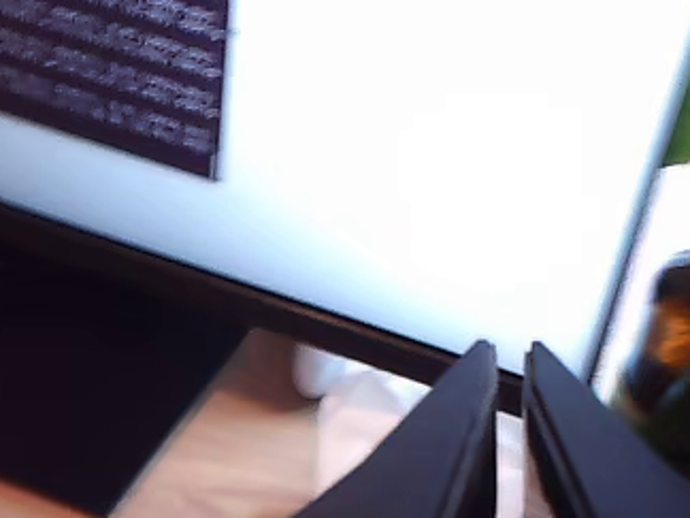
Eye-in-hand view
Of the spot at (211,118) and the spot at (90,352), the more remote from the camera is the spot at (90,352).
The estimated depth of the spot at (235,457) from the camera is 0.495 metres.
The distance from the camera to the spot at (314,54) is 0.333 metres.
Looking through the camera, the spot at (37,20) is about 0.373 metres away.
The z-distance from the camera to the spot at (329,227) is 0.368 metres.
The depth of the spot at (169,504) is 0.472 metres.
